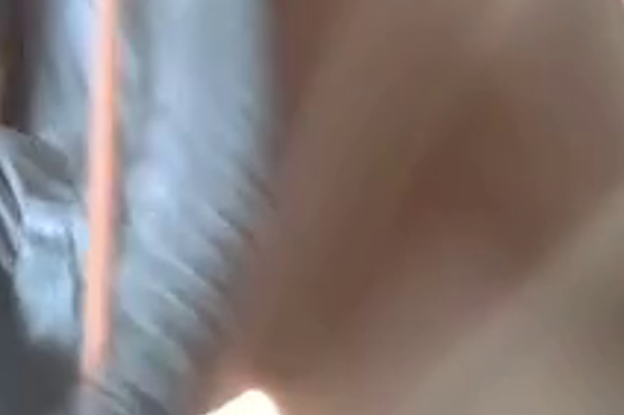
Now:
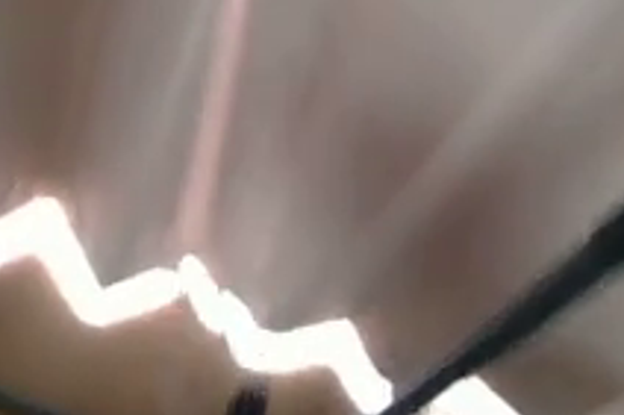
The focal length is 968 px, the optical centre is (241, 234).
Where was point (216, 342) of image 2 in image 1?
out of view
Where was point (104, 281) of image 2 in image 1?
out of view
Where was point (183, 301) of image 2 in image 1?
out of view
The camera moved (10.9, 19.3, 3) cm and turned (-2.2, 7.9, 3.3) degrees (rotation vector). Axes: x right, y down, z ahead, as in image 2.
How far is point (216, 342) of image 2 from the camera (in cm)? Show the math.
Same point in image 1: out of view, so can't triangulate
Estimated depth ≈ 112.5 cm
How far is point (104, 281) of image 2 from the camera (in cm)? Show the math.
Same point in image 1: out of view, so can't triangulate
Estimated depth ≈ 111.1 cm
